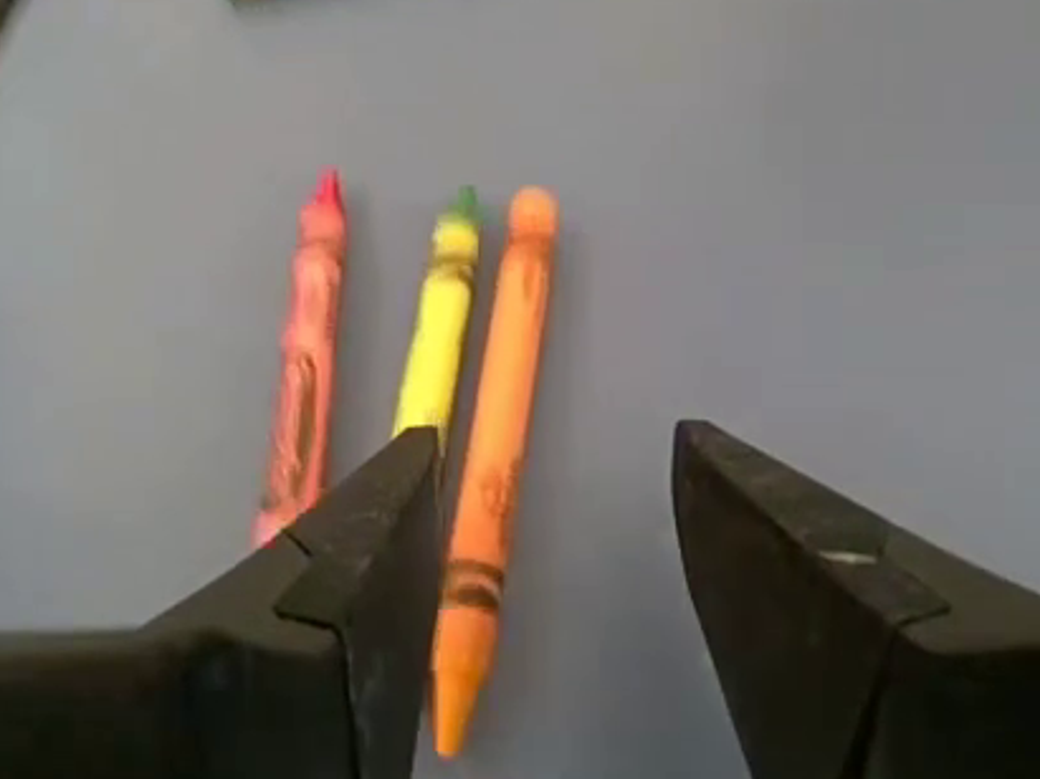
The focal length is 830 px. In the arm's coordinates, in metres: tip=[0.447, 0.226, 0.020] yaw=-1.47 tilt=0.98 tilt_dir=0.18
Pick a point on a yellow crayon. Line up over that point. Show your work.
Yellow crayon: at (431, 319)
Going straight down, the gripper lands at: (563, 527)
Error right in the picture ~ -0.020 m
Error up in the picture ~ 0.033 m
Picture right, in the arm's axes = (cos(yaw), sin(yaw)) = (cos(-1.47), sin(-1.47)) = (0.101, -0.995)
Picture up, in the arm's axes = (-sin(yaw), cos(yaw)) = (0.995, 0.101)
Move = error right * picture right + error up * picture up = -0.020 * (0.101, -0.995) + 0.033 * (0.995, 0.101) = (0.031, 0.023) m
Target = tip + move = (0.447, 0.226) + (0.031, 0.023) = (0.478, 0.249) m
Distance to move = sqrt(0.031**2 + 0.023**2) = 0.039 m
Lined up already (within 0.02 m)? 0.039 >= 0.02, so no
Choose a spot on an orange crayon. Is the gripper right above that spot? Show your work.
Orange crayon: at (497, 436)
Going straight down, the gripper lands at: (563, 527)
Error right in the picture ~ -0.009 m
Error up in the picture ~ 0.011 m
Picture right, in the arm's axes = (cos(yaw), sin(yaw)) = (cos(-1.47), sin(-1.47)) = (0.101, -0.995)
Picture up, in the arm's axes = (-sin(yaw), cos(yaw)) = (0.995, 0.101)
Move = error right * picture right + error up * picture up = -0.009 * (0.101, -0.995) + 0.011 * (0.995, 0.101) = (0.010, 0.010) m
Target = tip + move = (0.447, 0.226) + (0.010, 0.010) = (0.457, 0.236) m
Distance to move = sqrt(0.010**2 + 0.010**2) = 0.014 m
Lined up (within 0.02 m)? 0.014 < 0.02, so yes
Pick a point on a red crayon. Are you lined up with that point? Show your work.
Red crayon: at (299, 352)
Going straight down, the gripper lands at: (563, 527)
Error right in the picture ~ -0.041 m
Error up in the picture ~ 0.028 m
Picture right, in the arm's axes = (cos(yaw), sin(yaw)) = (cos(-1.47), sin(-1.47)) = (0.101, -0.995)
Picture up, in the arm's axes = (-sin(yaw), cos(yaw)) = (0.995, 0.101)
Move = error right * picture right + error up * picture up = -0.041 * (0.101, -0.995) + 0.028 * (0.995, 0.101) = (0.024, 0.044) m
Target = tip + move = (0.447, 0.226) + (0.024, 0.044) = (0.471, 0.270) m
Distance to move = sqrt(0.024**2 + 0.044**2) = 0.050 m
Lined up (within 0.02 m)? 0.050 >= 0.02, so no
